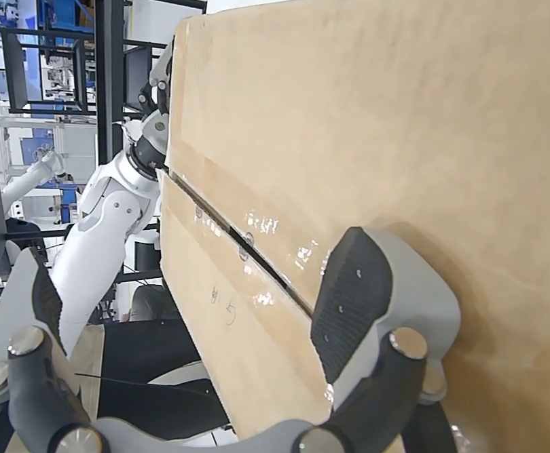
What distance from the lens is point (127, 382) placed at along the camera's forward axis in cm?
78.4

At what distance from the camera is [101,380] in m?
0.752

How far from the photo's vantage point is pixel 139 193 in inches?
16.22

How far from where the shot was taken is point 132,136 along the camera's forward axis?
39.7cm

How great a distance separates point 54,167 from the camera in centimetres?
140.0

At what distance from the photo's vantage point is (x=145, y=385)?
2.632ft

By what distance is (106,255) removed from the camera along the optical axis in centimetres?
44.4

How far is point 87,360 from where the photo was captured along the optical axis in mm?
745

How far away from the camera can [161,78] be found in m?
0.358
